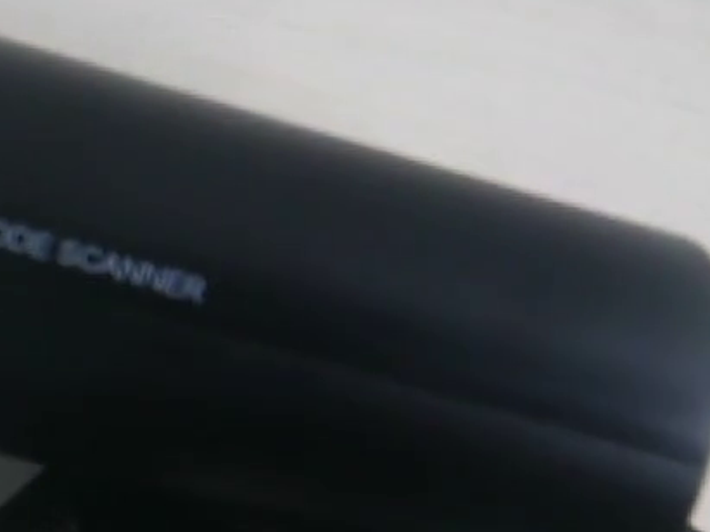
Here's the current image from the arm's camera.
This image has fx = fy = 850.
The TCP must translate sideways to align with the barcode scanner at (247, 356), by 0.3 inches left.
In the gripper's frame, the barcode scanner at (247, 356) sits relative to its pointing line, up or down, at 1.7 inches up.
